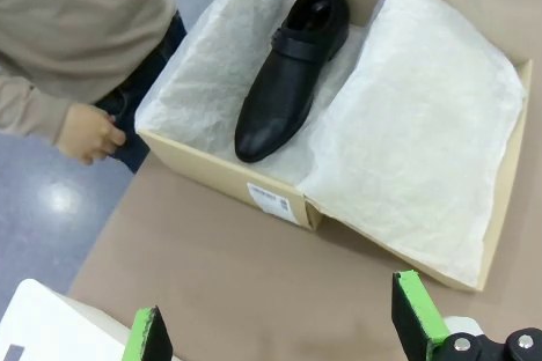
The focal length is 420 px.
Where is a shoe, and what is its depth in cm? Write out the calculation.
Pixel: (312, 34)
Opposite edges: (265, 60), (315, 86)
Apparent size = sqrt((315 - 265)**2 + (86 - 60)**2) = 56 px
Actual size ~ 7.3 cm
Distance = focal length * actual size / apparent size = 420 * 7.3 / 56 = 54.8 cm
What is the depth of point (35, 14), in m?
0.550
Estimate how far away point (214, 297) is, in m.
0.491
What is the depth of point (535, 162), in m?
0.462
